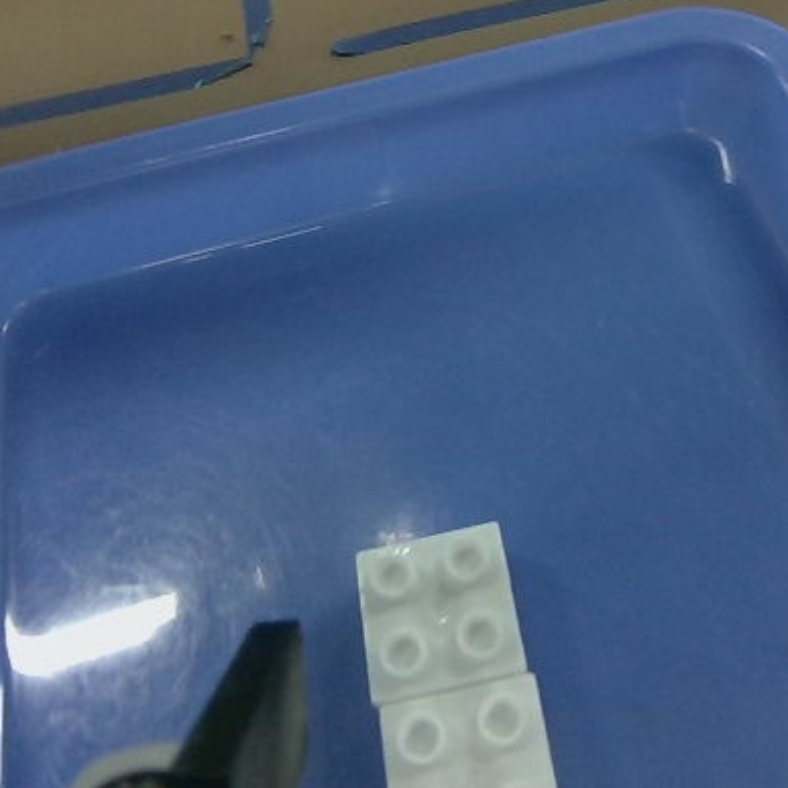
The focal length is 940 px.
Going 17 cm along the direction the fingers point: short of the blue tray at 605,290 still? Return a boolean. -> False
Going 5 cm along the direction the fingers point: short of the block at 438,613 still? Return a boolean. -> False
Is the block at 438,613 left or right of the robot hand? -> left
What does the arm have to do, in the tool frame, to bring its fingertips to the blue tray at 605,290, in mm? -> 12 to the right, 52 up, 108 forward
